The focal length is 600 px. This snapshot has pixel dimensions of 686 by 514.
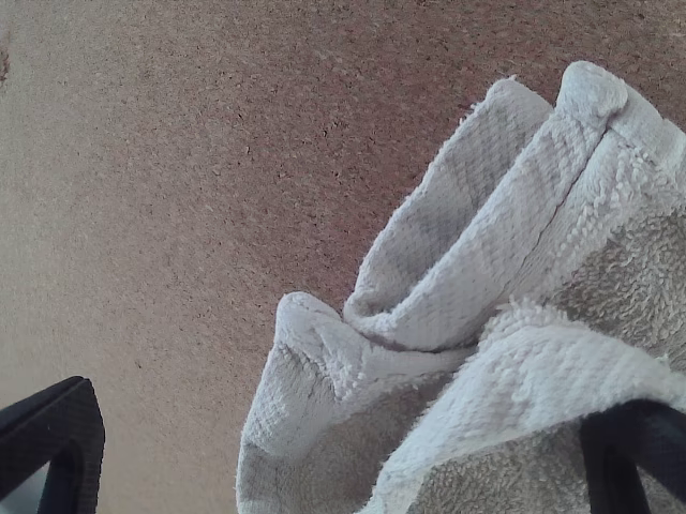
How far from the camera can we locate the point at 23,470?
68mm

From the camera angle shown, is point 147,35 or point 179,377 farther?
point 179,377

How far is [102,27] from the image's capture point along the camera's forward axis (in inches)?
6.95

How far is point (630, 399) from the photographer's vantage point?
8.0 centimetres

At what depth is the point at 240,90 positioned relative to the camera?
160mm

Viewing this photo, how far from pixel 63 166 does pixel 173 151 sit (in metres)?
0.06

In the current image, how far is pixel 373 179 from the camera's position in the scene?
5.95 inches

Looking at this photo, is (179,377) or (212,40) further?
(179,377)

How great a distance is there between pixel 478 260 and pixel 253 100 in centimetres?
8.8

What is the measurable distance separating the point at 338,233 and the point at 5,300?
0.679 feet

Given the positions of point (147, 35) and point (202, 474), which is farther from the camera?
point (202, 474)

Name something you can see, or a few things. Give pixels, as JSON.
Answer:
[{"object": "towel", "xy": [503, 280]}]

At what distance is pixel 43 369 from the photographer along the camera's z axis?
262mm

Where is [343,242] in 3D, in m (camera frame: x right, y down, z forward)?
(-0.002, -0.008, 0.161)

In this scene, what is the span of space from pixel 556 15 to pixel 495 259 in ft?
0.20

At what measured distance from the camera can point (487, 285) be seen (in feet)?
0.35

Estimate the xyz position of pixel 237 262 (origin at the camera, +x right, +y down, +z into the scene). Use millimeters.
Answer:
(-35, -2, 179)

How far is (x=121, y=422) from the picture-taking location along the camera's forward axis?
24.0 cm
